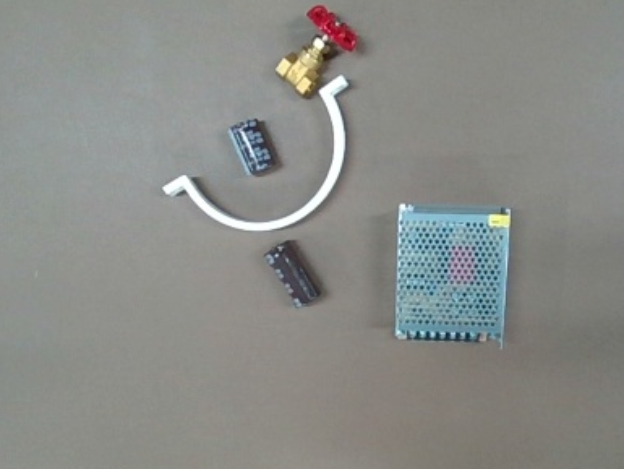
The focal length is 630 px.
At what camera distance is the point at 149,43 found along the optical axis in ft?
2.027

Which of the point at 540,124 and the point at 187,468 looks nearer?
the point at 540,124

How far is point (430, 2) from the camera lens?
0.581 metres

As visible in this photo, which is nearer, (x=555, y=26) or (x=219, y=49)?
(x=555, y=26)

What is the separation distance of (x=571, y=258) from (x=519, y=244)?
5.2 cm

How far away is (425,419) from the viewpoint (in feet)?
2.027

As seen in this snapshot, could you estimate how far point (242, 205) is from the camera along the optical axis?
0.621 meters

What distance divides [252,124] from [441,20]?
0.198m

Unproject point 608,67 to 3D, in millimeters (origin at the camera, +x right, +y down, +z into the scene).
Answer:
(272, -153, 565)

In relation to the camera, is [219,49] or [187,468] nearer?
[219,49]

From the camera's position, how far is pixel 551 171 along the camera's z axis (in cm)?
58.0

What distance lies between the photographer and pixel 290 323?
626 millimetres

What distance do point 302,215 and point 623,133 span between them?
12.11 inches

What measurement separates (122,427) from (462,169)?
1.430 feet

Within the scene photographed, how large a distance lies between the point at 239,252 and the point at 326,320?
10.9cm

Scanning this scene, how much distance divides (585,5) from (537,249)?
22.5 cm

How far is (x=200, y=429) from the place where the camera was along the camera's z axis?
25.55 inches

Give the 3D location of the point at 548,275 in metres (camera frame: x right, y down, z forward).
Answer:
(0.228, 0.039, 0.589)

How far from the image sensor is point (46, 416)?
26.31 inches

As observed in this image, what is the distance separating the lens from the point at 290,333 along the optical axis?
627 millimetres

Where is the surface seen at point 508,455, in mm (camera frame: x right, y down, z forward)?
(199, 224, 611)
